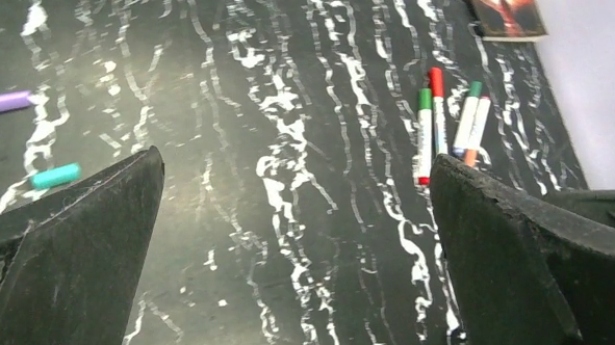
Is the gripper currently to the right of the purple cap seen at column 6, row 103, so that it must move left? Yes
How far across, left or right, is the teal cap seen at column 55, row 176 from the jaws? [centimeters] 17.7 centimeters left or so.
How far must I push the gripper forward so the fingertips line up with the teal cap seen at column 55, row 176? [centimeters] 8.9 centimeters ahead.
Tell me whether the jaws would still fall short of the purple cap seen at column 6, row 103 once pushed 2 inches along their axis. Yes
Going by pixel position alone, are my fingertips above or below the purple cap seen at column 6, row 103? In the picture, the fingertips are below the purple cap seen at column 6, row 103.
